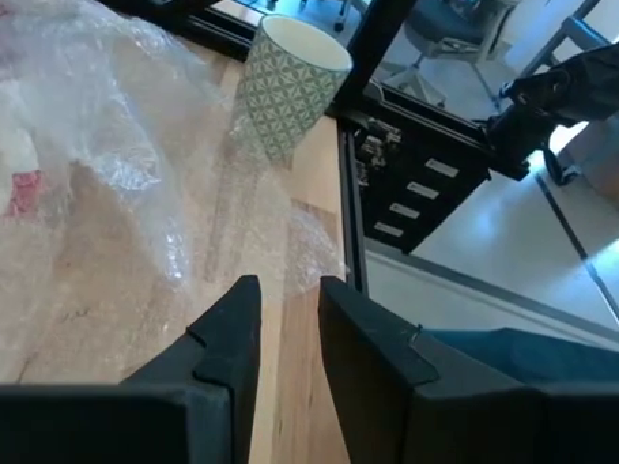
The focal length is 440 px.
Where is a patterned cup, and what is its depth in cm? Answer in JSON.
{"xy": [298, 63], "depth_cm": 33.3}
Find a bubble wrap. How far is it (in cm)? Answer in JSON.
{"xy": [123, 246], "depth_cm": 29.0}
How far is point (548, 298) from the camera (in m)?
1.930
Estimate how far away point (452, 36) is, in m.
2.255
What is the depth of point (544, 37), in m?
3.386
